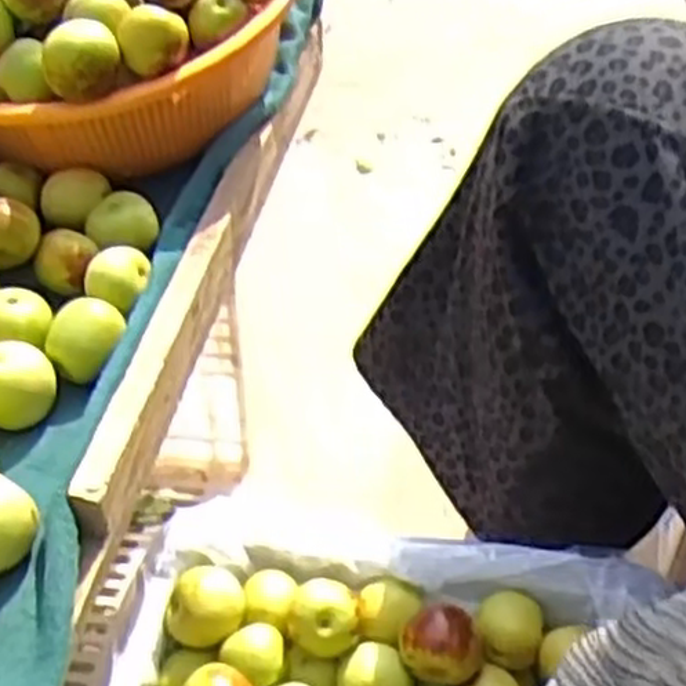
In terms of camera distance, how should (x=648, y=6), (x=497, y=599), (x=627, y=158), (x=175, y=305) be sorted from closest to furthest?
(x=627, y=158) → (x=175, y=305) → (x=497, y=599) → (x=648, y=6)

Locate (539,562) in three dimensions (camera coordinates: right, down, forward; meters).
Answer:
(0.104, 0.117, 0.545)

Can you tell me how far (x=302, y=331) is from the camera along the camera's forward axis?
106.1 cm

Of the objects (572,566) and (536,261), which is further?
(572,566)

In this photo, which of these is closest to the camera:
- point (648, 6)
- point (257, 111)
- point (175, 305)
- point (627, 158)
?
point (627, 158)

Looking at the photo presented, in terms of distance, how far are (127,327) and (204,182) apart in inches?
4.81

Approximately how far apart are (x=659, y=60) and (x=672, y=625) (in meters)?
0.25

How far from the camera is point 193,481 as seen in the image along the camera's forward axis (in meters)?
0.89

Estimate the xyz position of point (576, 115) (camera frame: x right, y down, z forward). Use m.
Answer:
(0.105, -0.103, 0.451)

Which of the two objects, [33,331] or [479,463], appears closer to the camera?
[33,331]

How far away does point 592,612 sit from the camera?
53.4 cm

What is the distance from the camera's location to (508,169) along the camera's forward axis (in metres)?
0.47

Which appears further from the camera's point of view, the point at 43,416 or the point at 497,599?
the point at 497,599

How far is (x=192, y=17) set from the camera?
21.75 inches

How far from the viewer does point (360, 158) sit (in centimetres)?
131.7

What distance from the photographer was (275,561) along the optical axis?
0.56 meters

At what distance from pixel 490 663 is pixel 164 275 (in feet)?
0.87

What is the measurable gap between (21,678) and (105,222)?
0.25 meters

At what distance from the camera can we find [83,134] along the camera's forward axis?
1.748 ft

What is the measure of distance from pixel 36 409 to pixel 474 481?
284 millimetres

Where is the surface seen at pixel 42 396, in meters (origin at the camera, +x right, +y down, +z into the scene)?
(-0.136, 0.024, 0.444)

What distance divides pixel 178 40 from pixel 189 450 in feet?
1.48

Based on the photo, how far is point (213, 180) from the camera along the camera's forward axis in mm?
567
